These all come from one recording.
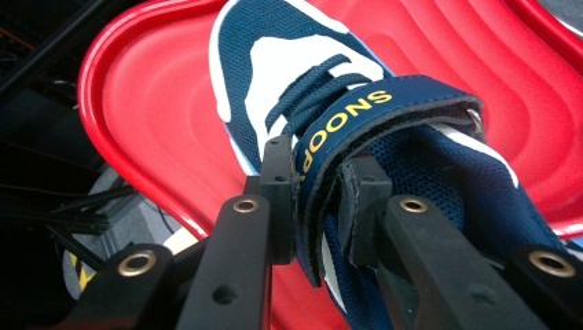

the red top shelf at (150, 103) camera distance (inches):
7.9
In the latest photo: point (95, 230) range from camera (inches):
58.4
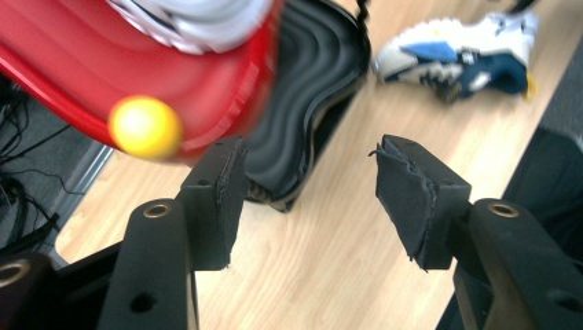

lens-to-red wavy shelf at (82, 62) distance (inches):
6.6
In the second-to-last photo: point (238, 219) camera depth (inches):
2.9
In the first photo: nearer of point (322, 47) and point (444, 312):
point (444, 312)
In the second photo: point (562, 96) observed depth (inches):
43.0
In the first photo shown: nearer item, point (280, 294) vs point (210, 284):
point (210, 284)
